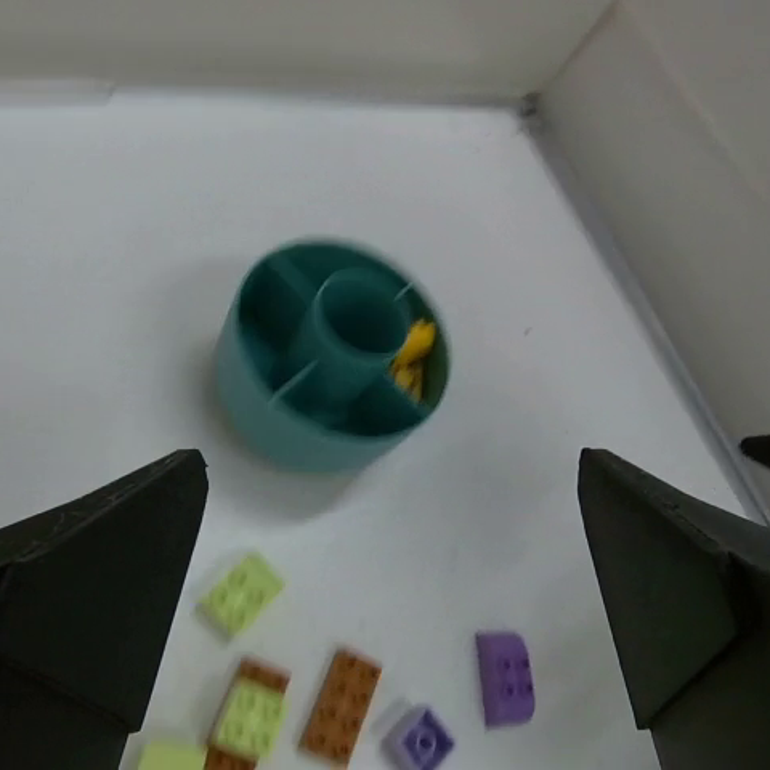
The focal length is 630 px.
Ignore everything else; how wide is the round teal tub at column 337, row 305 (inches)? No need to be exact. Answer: 6
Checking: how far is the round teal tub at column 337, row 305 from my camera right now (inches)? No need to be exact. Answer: 16
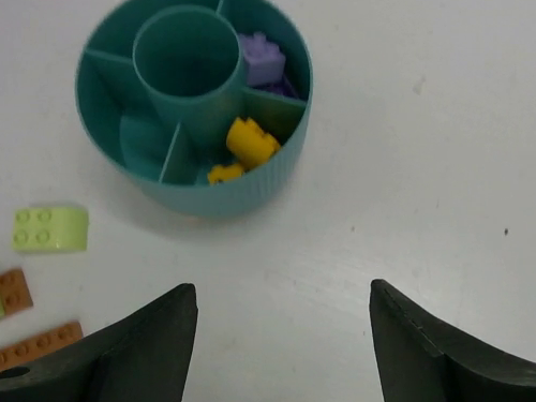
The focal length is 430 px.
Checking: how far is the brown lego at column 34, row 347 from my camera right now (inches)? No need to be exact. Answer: 12
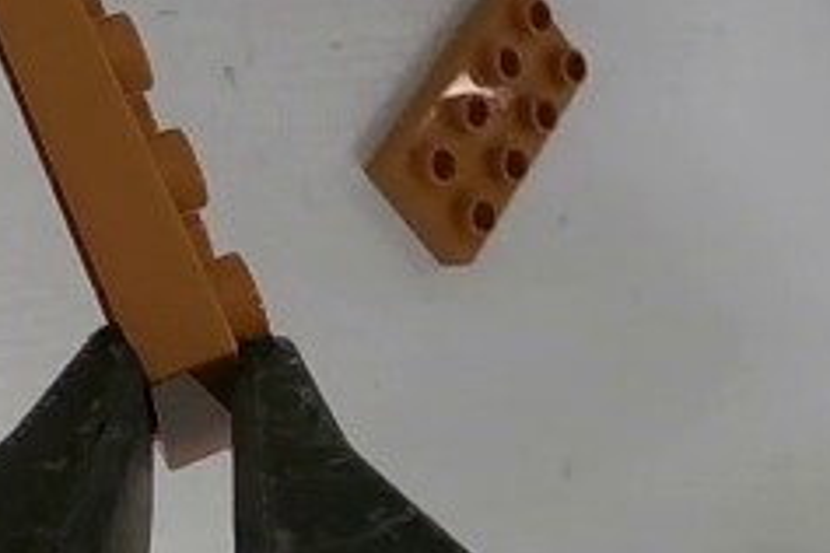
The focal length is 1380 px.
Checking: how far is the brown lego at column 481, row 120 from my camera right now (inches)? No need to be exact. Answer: 12
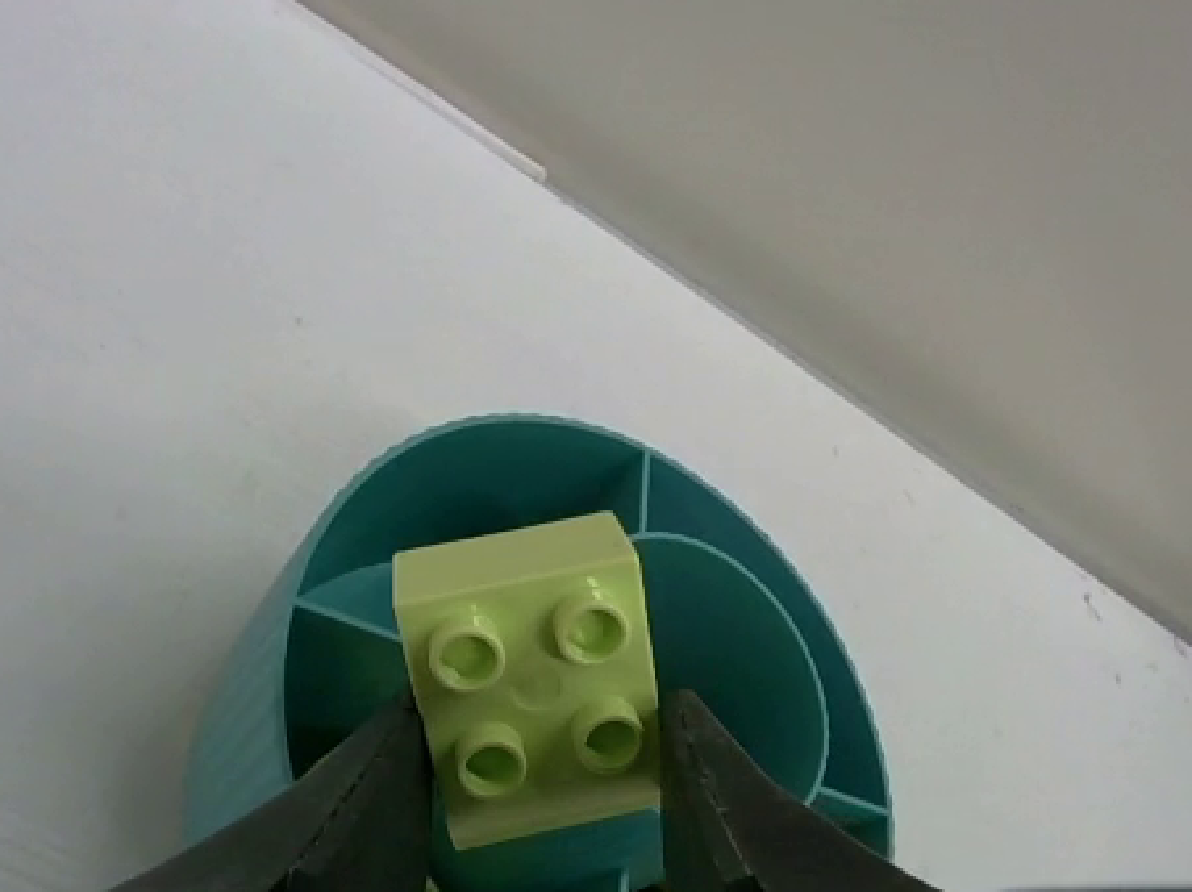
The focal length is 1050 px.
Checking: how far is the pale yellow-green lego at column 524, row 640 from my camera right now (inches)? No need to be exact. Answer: 5
